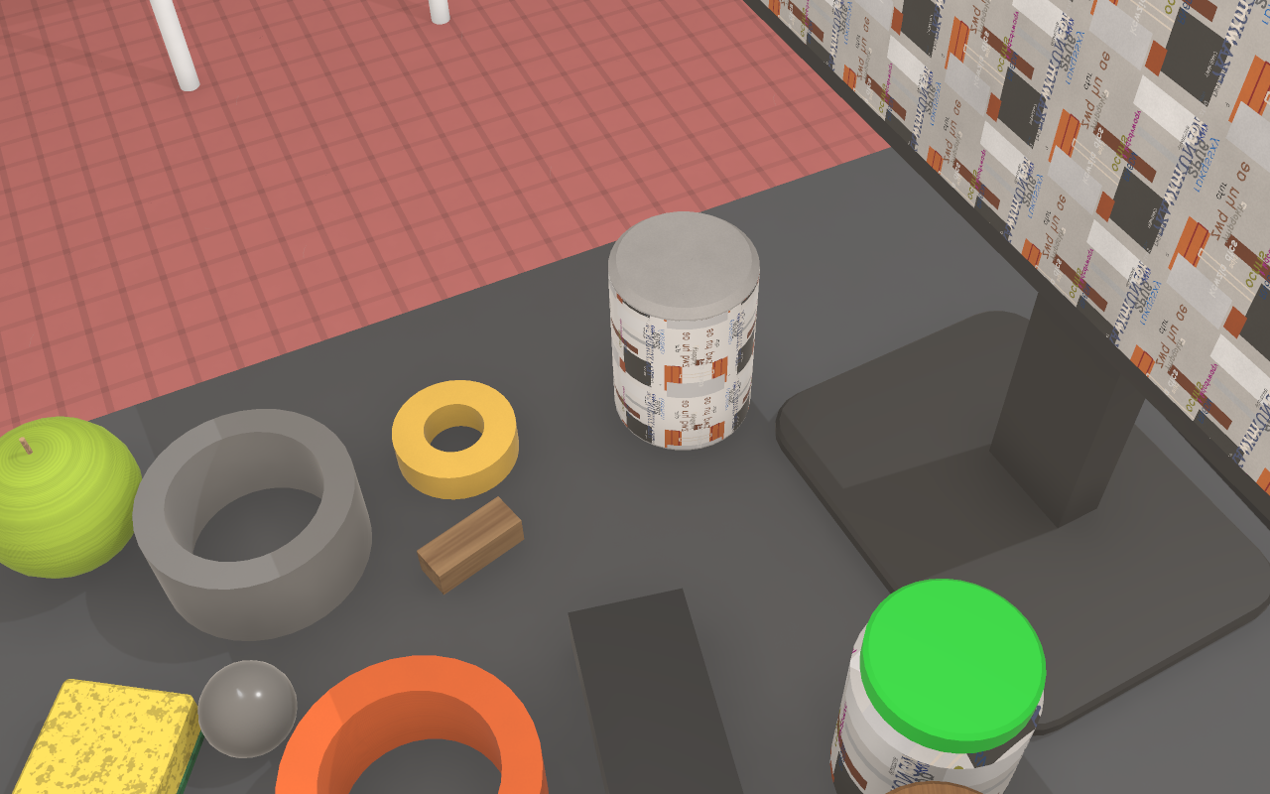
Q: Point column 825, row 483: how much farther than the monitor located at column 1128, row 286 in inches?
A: 6.1
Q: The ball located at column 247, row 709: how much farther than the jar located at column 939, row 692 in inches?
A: 3.1
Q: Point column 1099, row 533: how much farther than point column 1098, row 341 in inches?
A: 4.0
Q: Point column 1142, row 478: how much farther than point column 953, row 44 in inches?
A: 4.3
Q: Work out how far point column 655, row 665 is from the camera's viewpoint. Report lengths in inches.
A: 23.5
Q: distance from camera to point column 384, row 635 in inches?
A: 25.3
